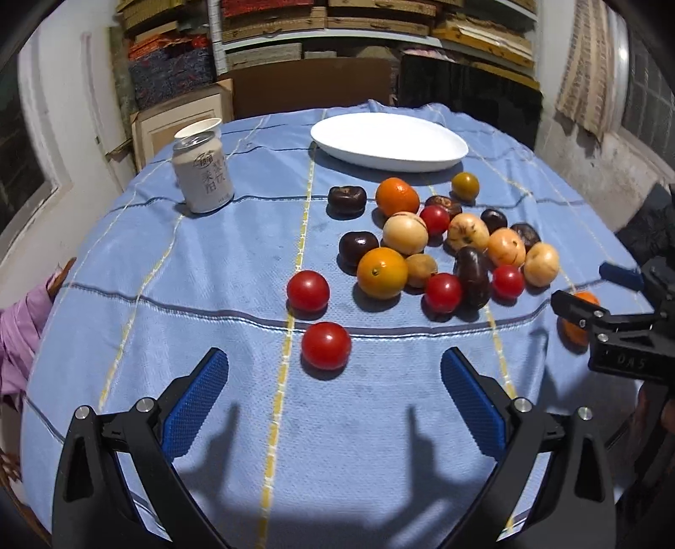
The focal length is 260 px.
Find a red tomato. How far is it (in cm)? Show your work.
Position in the image: (325, 346)
Edge pixels: (301, 346), (351, 346)
Size in pixels = 351 - 301 = 50 px
Physical size ≈ 3.0 cm
Depth = focal length × physical size / size in pixels = 260 × 3.0 / 50 = 15.6 cm
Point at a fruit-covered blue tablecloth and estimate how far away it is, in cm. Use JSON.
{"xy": [210, 275], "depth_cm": 21.6}
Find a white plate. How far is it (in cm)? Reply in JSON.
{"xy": [446, 143], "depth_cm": 38.4}
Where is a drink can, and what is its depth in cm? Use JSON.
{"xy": [202, 173], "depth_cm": 24.3}
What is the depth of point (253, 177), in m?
0.334
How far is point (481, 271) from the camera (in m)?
0.163
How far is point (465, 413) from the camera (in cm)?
8.0
